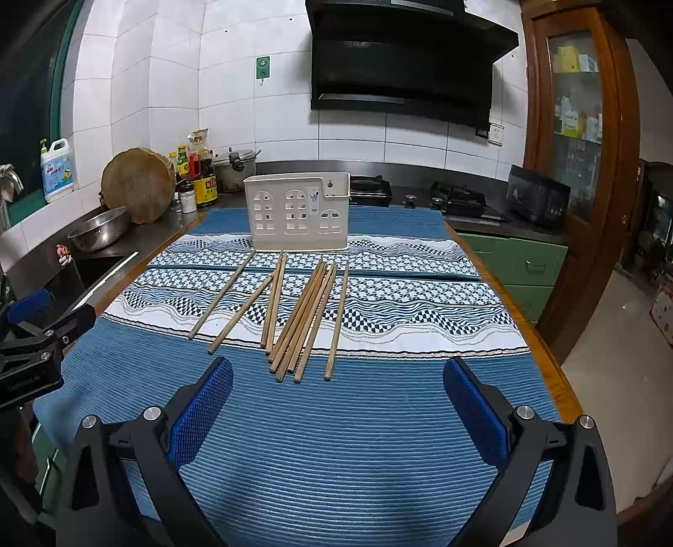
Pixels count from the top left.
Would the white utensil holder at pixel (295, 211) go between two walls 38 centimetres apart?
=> yes
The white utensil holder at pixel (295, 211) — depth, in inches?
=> about 17.8 inches
